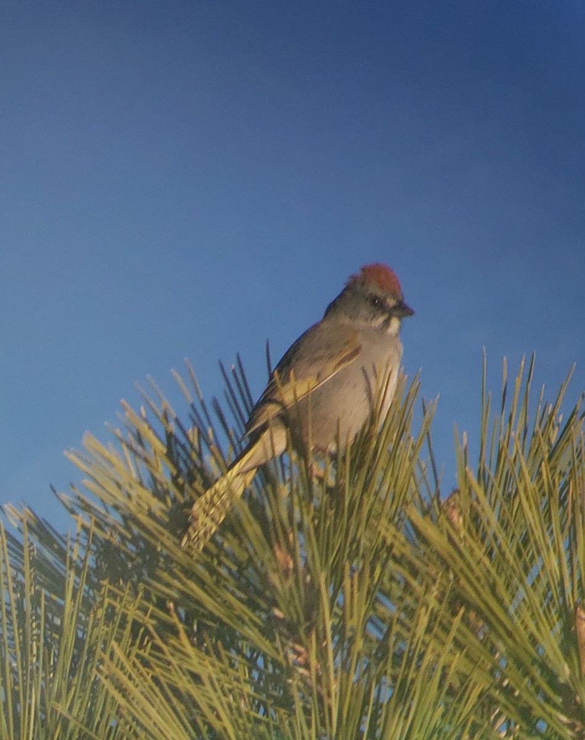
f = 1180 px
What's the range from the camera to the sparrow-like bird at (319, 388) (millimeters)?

About 548 mm

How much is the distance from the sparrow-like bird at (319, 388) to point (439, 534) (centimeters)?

About 18.6 cm

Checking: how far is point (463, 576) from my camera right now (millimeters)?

About 369 mm

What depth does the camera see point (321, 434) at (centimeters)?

About 54.0 cm

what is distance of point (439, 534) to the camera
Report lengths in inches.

About 14.6 in

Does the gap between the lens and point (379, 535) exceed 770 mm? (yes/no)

No

